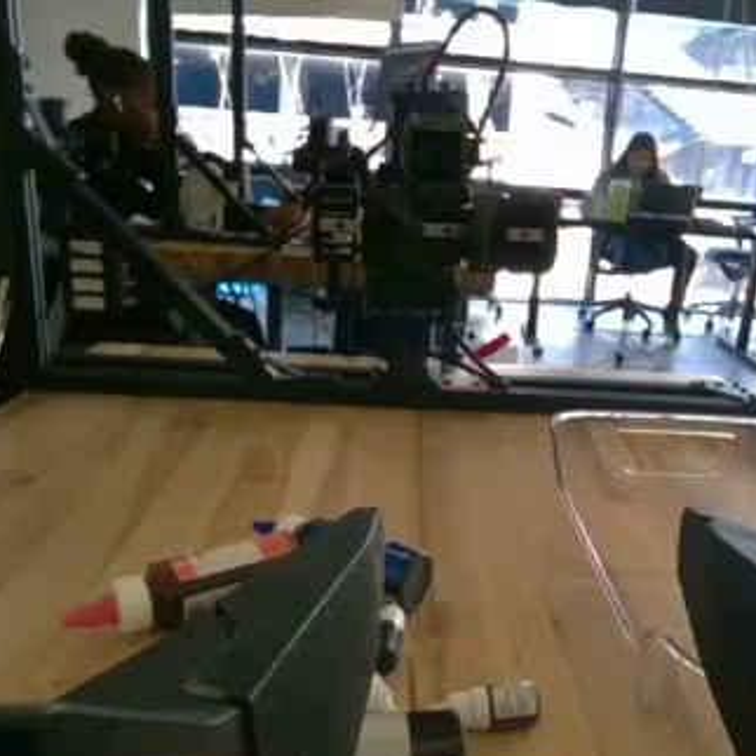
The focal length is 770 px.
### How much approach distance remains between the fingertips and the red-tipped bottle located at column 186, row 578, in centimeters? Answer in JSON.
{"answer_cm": 23.9}

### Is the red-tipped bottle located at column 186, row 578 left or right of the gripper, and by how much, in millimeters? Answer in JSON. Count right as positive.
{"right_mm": -158}

